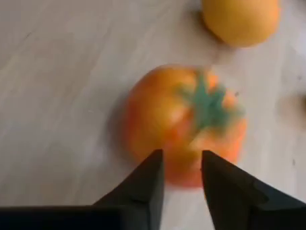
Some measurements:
The orange-red tomato seen at (182, 128) within 4 centimetres of the fingers' ends?
Yes
